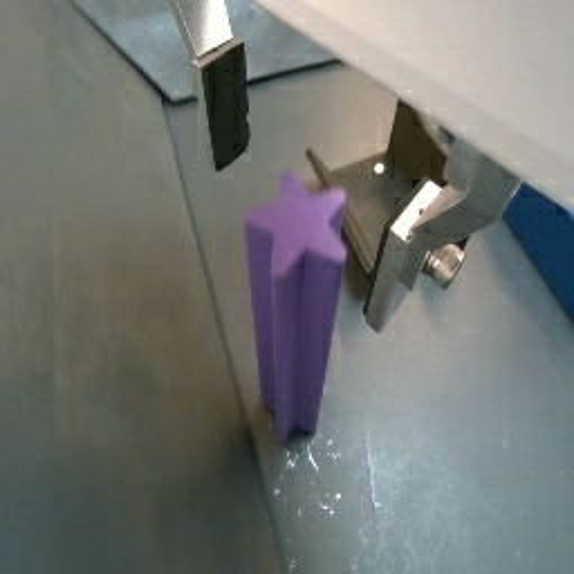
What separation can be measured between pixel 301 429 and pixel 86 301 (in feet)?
0.512

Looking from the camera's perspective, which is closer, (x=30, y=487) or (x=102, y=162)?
(x=30, y=487)

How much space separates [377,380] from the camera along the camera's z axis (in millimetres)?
271

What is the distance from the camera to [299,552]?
22.0 cm

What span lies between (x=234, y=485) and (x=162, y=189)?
8.33 inches

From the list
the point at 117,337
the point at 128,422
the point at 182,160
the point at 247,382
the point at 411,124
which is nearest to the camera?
the point at 128,422

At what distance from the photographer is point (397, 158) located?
366mm

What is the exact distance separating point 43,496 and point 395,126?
0.360 metres

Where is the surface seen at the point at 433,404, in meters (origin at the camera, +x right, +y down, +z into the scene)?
(0.115, 0.067, 0.262)

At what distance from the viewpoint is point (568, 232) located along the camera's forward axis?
0.932 ft

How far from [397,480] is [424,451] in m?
0.026

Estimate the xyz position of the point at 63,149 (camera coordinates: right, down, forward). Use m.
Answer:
(-0.164, -0.078, 0.262)

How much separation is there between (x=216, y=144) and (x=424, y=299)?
22.8 centimetres

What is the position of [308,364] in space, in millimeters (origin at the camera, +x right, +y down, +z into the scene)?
(15, 32, 192)

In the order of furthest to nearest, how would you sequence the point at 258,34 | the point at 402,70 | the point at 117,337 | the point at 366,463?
the point at 258,34, the point at 366,463, the point at 117,337, the point at 402,70

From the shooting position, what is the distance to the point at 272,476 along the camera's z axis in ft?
0.790

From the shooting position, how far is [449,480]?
9.36 inches

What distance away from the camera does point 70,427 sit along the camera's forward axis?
0.545ft

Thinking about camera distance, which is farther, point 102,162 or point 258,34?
point 258,34

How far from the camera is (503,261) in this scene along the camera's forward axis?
0.322 meters

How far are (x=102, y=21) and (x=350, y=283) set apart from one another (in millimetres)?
368

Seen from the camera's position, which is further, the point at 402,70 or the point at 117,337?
the point at 117,337

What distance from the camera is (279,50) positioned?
0.451 metres
